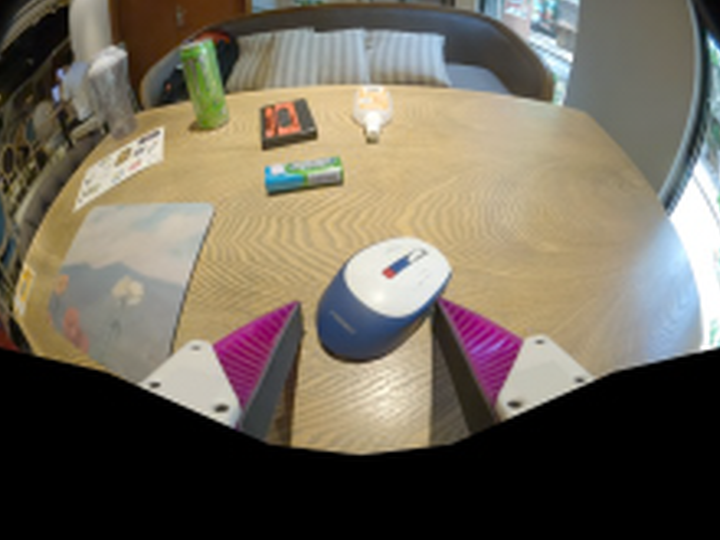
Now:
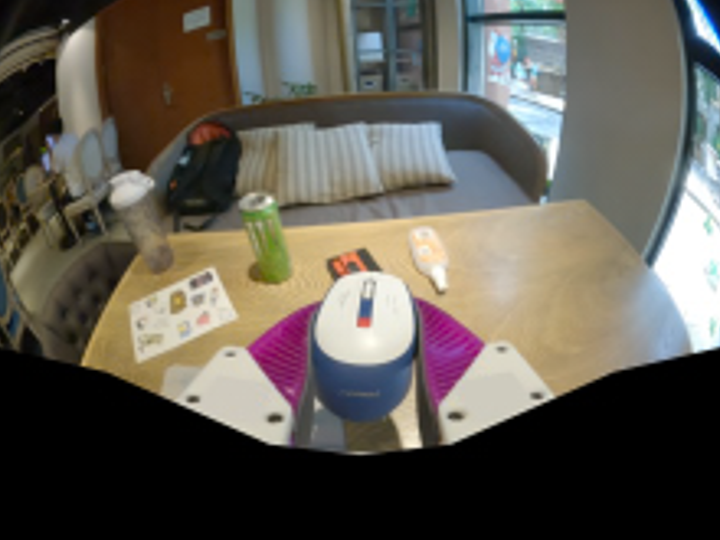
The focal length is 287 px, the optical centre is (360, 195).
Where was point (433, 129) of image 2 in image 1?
[435, 40]
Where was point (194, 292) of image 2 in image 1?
[139, 147]
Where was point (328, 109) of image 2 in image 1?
[329, 16]
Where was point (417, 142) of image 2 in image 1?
[415, 49]
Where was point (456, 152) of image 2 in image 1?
[457, 65]
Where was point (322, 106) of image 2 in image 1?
[322, 13]
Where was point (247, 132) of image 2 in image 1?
[246, 37]
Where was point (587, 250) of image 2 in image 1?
[579, 148]
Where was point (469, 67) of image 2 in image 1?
out of view
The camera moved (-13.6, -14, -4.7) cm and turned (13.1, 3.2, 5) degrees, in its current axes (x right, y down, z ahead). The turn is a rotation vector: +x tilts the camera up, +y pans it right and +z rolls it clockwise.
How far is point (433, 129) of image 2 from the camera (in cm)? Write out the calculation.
In image 1: (435, 40)
Lens distortion: too large to triangulate
Depth by eye: about 136.8 cm
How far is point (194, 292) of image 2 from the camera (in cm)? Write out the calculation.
In image 1: (139, 147)
Lens distortion: too large to triangulate
Depth by eye: about 44.1 cm
